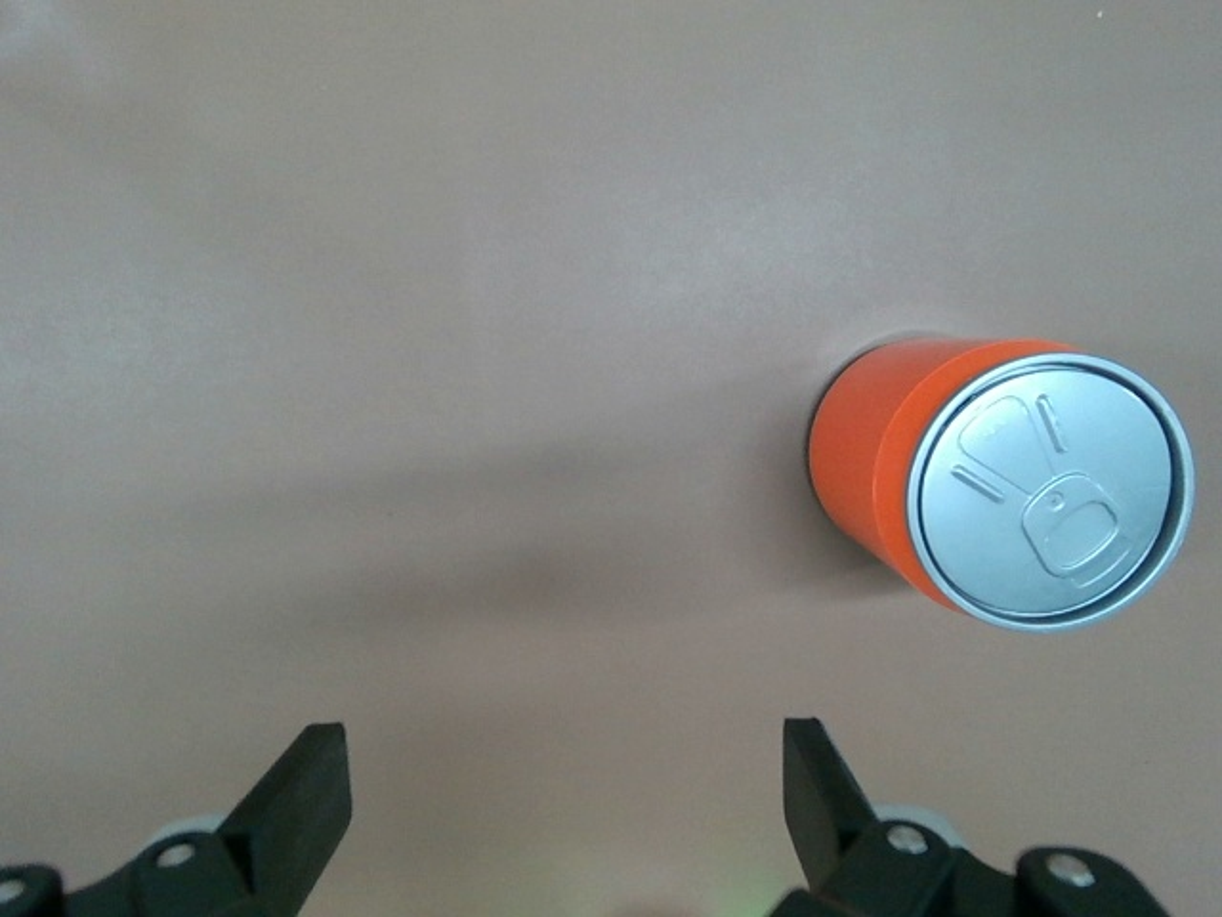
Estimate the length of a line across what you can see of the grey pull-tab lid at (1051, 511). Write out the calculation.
Physical size ≈ 16.4 cm
Opposite edges: (1051, 354), (1051, 629)
Size in pixels = 629 - 354 = 275 px
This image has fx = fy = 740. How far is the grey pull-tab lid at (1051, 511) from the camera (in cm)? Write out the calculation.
Distance = focal length · physical size / size in pixels = 740 · 16.4 / 275 = 44.1 cm
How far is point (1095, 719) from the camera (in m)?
0.657
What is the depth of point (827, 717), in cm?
66.2
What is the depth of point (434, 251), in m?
0.599
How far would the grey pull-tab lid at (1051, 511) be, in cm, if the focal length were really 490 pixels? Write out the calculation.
Distance = focal length · physical size / size in pixels = 490 · 16.4 / 275 = 29.2 cm
